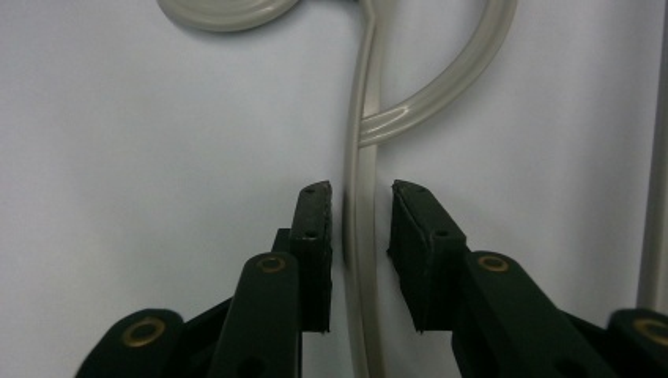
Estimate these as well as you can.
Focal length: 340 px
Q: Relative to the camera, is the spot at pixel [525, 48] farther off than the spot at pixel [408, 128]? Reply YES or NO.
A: YES
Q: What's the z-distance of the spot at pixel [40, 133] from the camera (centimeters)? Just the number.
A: 11.8
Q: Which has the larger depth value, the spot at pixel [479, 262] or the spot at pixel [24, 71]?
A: spot at pixel [24, 71]
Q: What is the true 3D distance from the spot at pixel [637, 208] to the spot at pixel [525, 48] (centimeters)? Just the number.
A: 6.5
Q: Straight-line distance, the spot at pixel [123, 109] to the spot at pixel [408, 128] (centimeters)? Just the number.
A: 9.9
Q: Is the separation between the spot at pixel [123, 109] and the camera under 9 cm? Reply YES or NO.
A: NO
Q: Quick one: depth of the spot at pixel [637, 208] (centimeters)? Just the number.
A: 10.9
